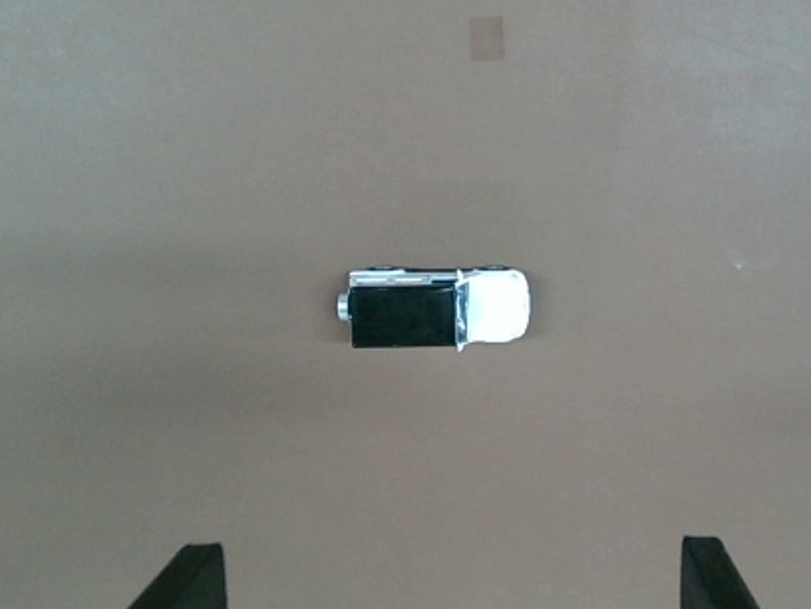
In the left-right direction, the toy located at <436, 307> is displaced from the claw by 3.9 centimetres left.
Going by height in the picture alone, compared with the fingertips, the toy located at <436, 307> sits higher.
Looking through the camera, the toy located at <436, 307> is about 52.8 centimetres away.
